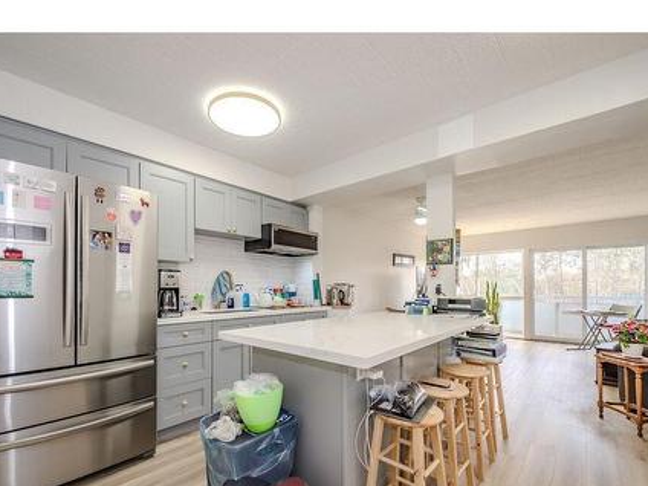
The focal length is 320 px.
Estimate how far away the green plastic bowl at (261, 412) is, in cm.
133.6
